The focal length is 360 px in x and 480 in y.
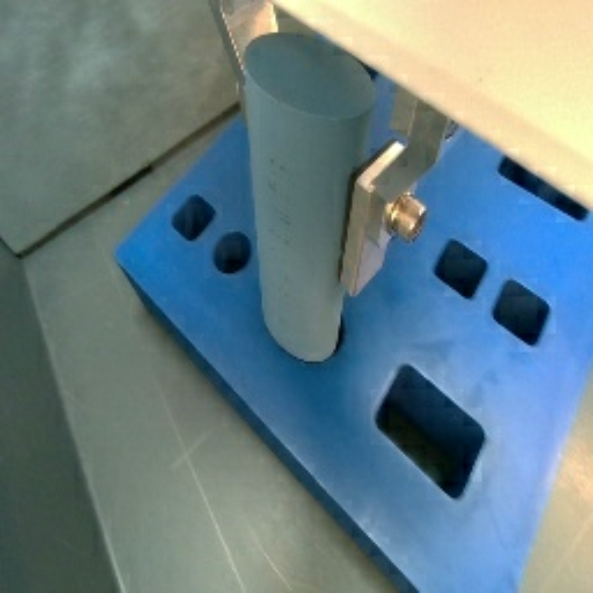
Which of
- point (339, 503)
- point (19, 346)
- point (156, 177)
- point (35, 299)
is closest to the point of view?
point (339, 503)

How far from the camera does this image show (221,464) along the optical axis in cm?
20.8

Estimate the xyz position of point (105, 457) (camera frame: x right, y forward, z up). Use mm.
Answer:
(-110, 215, -71)

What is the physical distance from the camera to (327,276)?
133 mm

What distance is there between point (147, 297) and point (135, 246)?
0.085ft

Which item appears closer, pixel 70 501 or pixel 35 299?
pixel 70 501

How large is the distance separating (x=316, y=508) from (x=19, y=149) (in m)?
0.280

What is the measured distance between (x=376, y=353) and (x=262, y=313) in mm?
59

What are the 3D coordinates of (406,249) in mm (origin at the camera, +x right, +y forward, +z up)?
(64, 199, 21)

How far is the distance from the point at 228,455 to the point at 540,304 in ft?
0.586

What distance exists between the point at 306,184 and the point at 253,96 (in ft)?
0.075

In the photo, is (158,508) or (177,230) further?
(177,230)

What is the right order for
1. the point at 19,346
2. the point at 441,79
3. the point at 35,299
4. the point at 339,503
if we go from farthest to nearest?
the point at 35,299
the point at 19,346
the point at 339,503
the point at 441,79

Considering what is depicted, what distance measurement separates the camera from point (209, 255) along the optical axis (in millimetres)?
206

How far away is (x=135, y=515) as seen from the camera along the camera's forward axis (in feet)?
0.658

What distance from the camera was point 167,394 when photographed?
0.744 ft

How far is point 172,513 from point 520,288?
8.16 inches

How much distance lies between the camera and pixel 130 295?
258mm

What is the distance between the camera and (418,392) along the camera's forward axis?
18.2 centimetres

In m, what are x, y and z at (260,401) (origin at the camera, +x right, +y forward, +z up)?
(-0.014, 0.171, -0.036)

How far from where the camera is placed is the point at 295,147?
0.096m

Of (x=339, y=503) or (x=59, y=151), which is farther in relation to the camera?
(x=59, y=151)

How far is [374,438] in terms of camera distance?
0.161m
